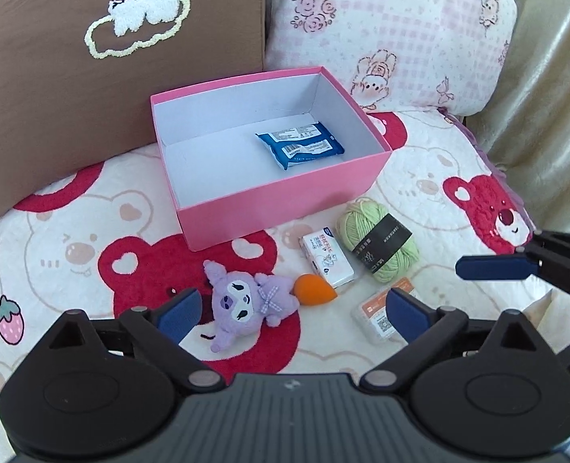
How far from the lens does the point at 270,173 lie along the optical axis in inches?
18.05

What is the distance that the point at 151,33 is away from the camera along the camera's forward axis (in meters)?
0.310

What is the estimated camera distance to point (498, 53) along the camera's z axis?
513 mm

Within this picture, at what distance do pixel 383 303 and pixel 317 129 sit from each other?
31.6 centimetres

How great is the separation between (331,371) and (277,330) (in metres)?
0.084

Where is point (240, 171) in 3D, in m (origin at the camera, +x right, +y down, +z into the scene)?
(-0.069, -0.093, 0.456)

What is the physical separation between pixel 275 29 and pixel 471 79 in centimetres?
49.3

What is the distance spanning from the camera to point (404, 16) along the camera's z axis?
1.357 ft

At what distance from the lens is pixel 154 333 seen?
76mm

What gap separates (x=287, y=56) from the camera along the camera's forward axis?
1.456 ft

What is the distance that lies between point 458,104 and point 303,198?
54.4cm

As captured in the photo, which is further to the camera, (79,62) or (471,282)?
(471,282)

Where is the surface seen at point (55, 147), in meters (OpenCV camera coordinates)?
(-0.354, -0.125, 0.349)

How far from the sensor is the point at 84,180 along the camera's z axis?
40.8cm

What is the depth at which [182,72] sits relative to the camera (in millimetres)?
370

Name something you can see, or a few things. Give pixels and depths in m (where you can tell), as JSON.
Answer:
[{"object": "pink checked pillow", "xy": [389, 33], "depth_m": 0.438}, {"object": "clear card case", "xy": [376, 315]}, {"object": "orange sponge", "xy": [314, 291], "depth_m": 0.362}, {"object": "brown pillow", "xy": [67, 85], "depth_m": 0.302}, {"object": "beige curtain", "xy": [562, 94]}, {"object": "purple plush", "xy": [248, 303], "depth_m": 0.333}]

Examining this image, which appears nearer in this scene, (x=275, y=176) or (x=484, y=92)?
(x=275, y=176)

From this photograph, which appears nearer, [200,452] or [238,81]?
[200,452]
